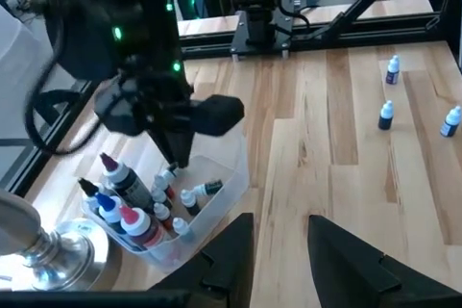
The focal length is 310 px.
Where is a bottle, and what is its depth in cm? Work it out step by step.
Pixel: (454, 115)
Edge pixels: (444, 136), (459, 106)
Apparent span = sqrt((459 - 444)**2 + (136 - 106)**2) = 34 px
Physical span ~ 4.6 cm
Distance from the camera = focal length * physical span / apparent span = 310 * 4.6 / 34 = 41.9 cm
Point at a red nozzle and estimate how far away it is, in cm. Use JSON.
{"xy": [109, 163], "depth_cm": 37.6}
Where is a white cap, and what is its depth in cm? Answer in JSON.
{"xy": [386, 114], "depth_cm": 47.3}
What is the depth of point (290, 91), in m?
0.588
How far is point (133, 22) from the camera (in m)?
0.276
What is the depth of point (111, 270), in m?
0.397
